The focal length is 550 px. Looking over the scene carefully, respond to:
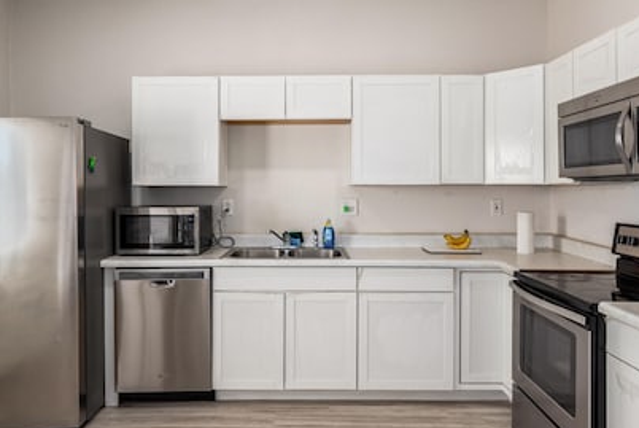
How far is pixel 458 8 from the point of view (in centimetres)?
390

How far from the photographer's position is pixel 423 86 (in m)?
3.58

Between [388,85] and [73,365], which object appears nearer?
[73,365]

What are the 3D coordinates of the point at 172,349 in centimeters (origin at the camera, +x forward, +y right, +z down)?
(335, -90, 82)

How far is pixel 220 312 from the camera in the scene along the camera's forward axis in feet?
11.1

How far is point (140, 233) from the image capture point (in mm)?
3474

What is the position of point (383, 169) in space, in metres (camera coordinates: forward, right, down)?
(3.62, 0.42, -0.30)

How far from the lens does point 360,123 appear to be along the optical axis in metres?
3.59

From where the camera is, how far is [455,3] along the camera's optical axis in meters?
3.90

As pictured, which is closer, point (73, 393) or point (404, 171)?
point (73, 393)

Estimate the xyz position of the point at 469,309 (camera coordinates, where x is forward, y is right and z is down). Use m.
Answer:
(3.37, 0.91, 0.57)

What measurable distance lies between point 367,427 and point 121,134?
8.58ft

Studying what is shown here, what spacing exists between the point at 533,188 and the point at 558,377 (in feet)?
6.20

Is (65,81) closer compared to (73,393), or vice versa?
(73,393)

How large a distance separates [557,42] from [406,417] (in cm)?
269

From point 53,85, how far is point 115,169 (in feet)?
3.36

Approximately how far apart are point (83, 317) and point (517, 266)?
7.95 ft

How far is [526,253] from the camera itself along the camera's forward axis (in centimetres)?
360

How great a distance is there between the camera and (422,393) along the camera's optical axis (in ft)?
11.4

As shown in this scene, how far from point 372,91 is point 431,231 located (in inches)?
44.3

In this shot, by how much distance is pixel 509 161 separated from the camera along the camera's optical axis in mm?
3484
